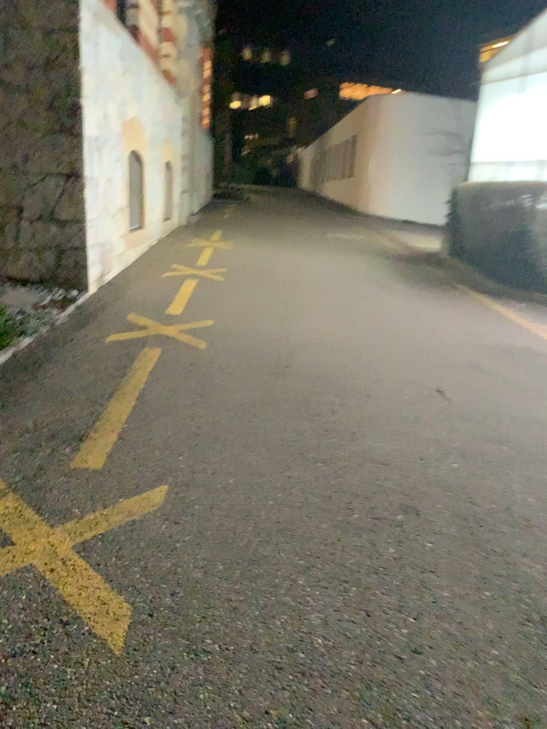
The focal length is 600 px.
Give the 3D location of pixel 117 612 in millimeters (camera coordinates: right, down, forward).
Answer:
(-507, 834, 1964)

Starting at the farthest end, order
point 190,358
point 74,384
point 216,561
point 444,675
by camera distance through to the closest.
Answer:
point 190,358 → point 74,384 → point 216,561 → point 444,675

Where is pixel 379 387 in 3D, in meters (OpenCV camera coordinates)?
(0.76, 0.22, 4.31)

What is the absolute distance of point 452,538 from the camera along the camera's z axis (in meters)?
2.55

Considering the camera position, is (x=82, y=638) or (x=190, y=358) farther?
(x=190, y=358)

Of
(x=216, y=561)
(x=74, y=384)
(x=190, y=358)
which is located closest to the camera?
(x=216, y=561)

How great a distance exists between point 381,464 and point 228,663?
1.58 meters

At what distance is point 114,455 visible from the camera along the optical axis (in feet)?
9.90

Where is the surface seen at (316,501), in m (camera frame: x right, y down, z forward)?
(0.20, 0.66, 2.76)

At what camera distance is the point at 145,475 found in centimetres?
285

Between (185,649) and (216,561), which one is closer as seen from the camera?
(185,649)

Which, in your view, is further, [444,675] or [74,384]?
[74,384]

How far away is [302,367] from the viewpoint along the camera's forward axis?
4570 mm

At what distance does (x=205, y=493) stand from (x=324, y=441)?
0.89m

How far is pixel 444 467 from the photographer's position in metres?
3.20

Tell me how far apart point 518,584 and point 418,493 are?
2.29ft

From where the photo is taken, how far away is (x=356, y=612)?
2.06 meters

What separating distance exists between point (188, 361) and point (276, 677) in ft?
9.60

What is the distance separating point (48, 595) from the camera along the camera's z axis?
2.02 metres

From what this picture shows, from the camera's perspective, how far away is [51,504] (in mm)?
2533

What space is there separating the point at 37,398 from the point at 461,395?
285 cm

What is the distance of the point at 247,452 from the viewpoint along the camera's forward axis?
3.17 metres

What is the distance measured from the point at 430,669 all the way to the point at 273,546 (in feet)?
2.47
